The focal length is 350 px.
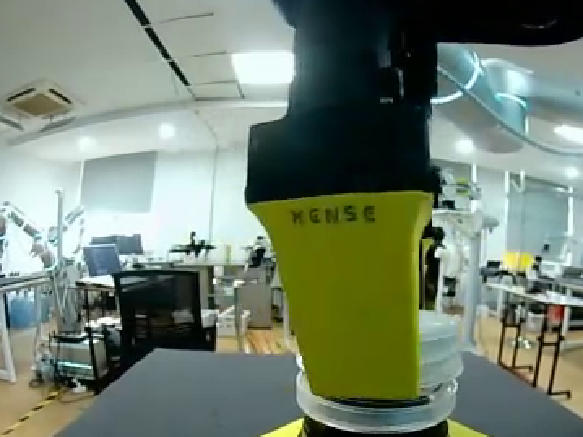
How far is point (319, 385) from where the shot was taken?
64 mm

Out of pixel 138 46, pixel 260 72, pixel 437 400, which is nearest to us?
pixel 437 400

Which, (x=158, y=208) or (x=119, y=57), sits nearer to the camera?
(x=119, y=57)

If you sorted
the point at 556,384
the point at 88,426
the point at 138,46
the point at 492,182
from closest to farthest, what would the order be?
the point at 88,426, the point at 556,384, the point at 138,46, the point at 492,182

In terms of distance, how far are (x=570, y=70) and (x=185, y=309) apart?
323.8 centimetres

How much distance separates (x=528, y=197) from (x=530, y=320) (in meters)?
2.202

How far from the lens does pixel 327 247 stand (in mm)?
56

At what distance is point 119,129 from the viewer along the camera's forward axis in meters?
4.031

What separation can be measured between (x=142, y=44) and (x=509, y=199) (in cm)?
501.6

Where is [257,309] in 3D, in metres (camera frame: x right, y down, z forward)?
(-0.368, 0.922, 3.478)

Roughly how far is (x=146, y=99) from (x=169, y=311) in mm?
2926

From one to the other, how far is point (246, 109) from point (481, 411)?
3.765m

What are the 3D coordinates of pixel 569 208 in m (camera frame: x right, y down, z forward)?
(4.327, -0.393, 4.208)

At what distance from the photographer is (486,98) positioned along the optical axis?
472 mm

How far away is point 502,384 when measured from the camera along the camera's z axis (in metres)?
0.437

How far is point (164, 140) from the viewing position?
455.7 cm

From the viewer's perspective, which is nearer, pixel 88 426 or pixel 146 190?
pixel 88 426

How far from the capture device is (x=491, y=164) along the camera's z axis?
439.4cm

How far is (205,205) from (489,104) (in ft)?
15.054

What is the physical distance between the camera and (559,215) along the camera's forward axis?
4.232 m

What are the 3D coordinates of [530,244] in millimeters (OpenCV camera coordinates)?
(3516, 249, 4248)

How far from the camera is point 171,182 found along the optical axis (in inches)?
191.12
